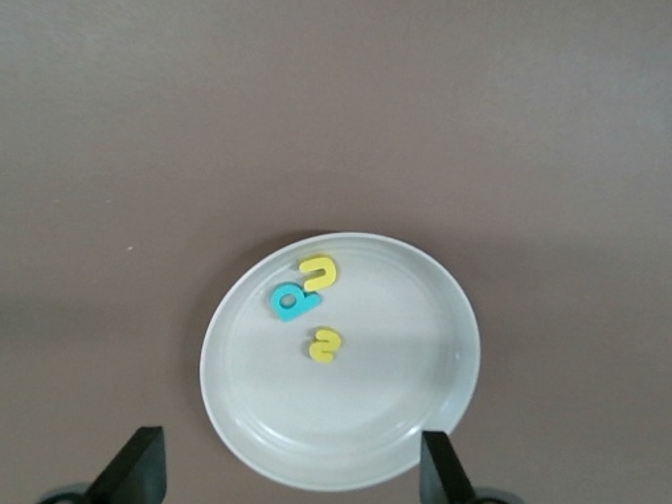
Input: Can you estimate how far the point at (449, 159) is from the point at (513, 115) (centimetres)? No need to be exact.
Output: 5
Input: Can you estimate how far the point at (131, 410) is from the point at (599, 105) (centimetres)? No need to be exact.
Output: 40
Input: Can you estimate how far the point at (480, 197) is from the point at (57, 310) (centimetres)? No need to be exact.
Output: 31
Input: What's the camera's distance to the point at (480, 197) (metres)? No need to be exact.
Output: 0.37
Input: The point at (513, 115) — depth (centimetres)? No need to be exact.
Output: 36
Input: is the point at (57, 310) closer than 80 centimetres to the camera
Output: yes
